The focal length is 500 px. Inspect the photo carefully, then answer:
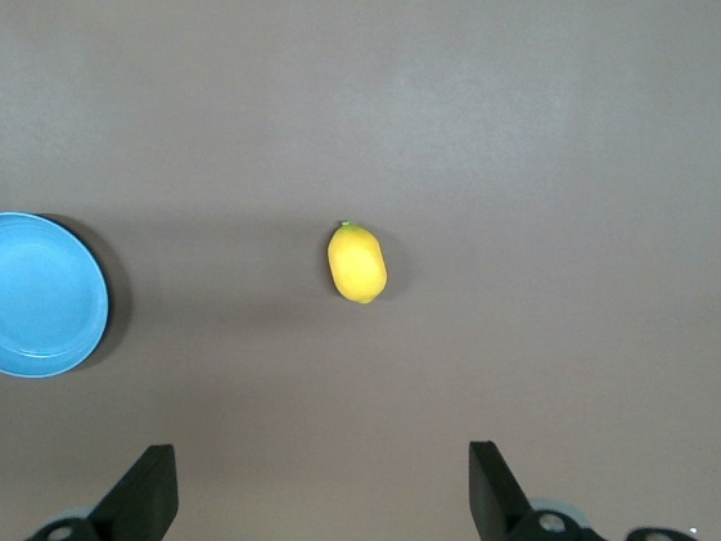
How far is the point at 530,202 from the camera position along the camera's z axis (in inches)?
22.59

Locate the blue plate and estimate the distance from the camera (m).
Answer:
(23, 296), 0.584 m

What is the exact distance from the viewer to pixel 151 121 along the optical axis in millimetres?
555

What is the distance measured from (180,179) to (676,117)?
0.566 metres

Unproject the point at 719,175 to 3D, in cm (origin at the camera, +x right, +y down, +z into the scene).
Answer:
(41.1, -10.9, 56.8)

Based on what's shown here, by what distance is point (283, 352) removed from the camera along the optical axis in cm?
61.0

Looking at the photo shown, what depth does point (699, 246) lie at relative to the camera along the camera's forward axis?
58.5 cm

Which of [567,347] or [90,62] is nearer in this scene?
[90,62]

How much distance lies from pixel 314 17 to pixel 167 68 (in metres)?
0.171

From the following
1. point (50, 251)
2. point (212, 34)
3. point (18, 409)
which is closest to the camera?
point (212, 34)

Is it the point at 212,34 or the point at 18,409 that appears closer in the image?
the point at 212,34

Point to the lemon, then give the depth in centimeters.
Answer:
[357,264], 53.1 centimeters

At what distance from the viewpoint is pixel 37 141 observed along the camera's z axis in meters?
0.558

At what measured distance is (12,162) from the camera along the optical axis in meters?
0.562

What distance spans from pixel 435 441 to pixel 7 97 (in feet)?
2.124

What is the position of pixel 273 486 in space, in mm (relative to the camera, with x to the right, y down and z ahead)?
(-114, 282, 646)

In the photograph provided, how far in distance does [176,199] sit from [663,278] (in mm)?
582

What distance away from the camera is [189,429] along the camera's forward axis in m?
0.630

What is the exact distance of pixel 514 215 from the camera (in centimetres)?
57.7
